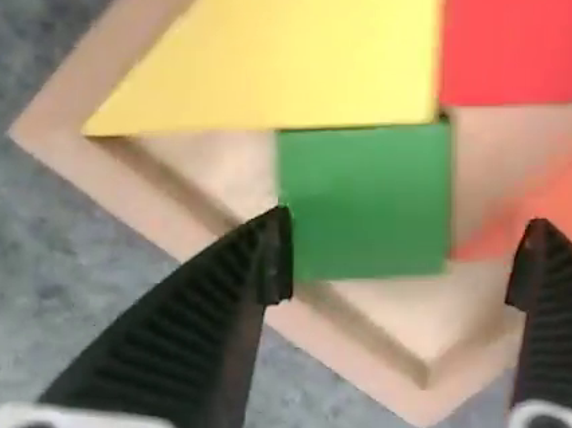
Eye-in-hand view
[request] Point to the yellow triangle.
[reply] x=306, y=12
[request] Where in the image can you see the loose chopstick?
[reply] I'd need a view that shows the loose chopstick, and this one doesn't.
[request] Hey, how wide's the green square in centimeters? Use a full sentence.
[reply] The true width of the green square is 3.5 cm.
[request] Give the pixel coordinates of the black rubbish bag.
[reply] I can't spot any black rubbish bag.
